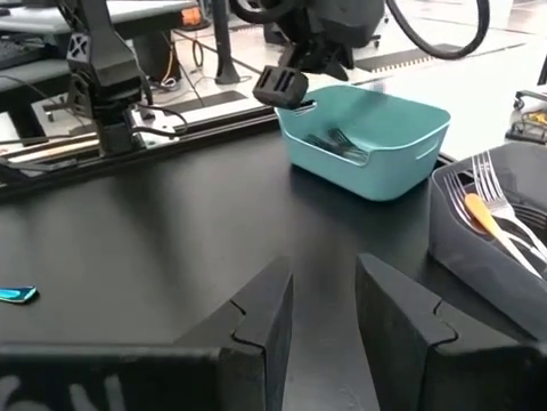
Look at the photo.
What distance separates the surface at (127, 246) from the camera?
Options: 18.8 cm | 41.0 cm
41.0 cm
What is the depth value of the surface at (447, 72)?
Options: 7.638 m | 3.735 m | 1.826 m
3.735 m
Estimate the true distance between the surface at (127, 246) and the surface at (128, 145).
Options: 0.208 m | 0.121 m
0.208 m
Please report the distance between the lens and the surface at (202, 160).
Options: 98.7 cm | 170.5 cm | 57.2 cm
57.2 cm
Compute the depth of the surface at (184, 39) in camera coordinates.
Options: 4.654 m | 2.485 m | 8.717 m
4.654 m
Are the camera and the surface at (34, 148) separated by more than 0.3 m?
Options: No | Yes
Yes
